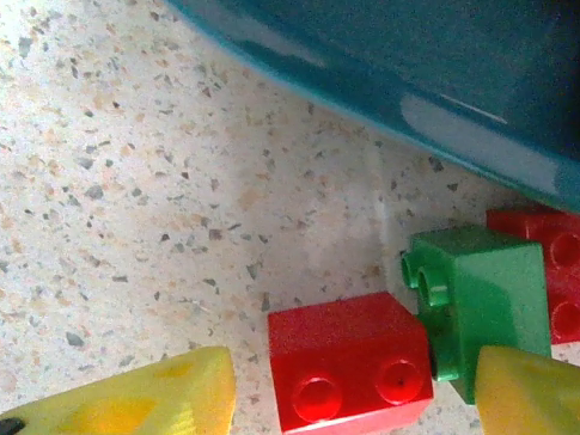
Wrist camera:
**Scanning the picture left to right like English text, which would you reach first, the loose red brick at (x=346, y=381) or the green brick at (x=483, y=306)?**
The loose red brick

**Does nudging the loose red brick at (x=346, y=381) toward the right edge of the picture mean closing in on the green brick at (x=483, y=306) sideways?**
Yes

